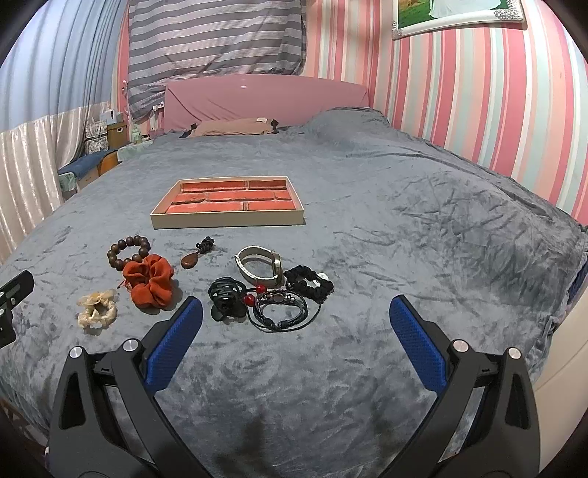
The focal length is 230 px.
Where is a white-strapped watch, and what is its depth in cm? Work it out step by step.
Location: (248, 251)
Opposite edges: (237, 266), (281, 266)
Size in pixels = 281 - 237 = 44 px
Real size ≈ 6.8 cm
Distance = focal length * real size / size in pixels = 230 * 6.8 / 44 = 35.5 cm
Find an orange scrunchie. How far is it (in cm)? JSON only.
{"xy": [142, 279], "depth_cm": 27.2}
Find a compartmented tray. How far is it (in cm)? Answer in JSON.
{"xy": [231, 201], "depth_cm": 56.3}
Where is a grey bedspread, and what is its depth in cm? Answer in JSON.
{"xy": [327, 399], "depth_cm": 18.8}
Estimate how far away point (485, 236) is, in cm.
38.5
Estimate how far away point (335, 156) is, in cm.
105.9
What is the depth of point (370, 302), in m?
0.313
